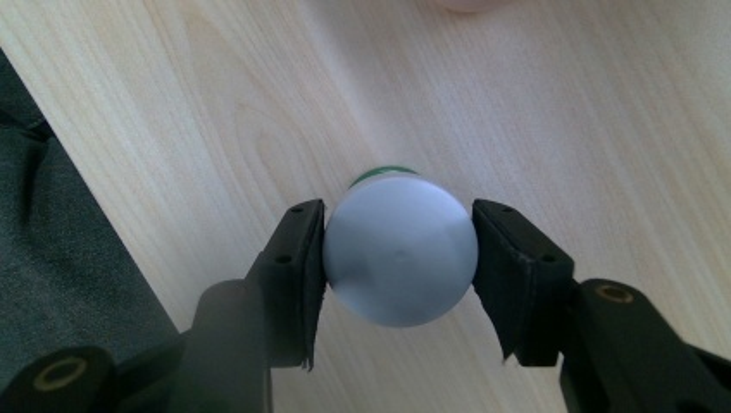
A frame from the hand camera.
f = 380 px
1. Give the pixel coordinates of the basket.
I don't see the basket anywhere in the frame.
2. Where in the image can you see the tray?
I can't spot any tray.
3. Where in the image can you see the white-capped bottle?
[399, 252]
4. Let me know the depth of point [207, 238]. No need to be exact.
Approximately 0.15 metres.
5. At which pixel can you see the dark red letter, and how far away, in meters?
The camera can't see the dark red letter from here.
6. how far away is point [456, 97] from the camera in this shot
No need to be exact.
Its depth is about 0.14 metres.
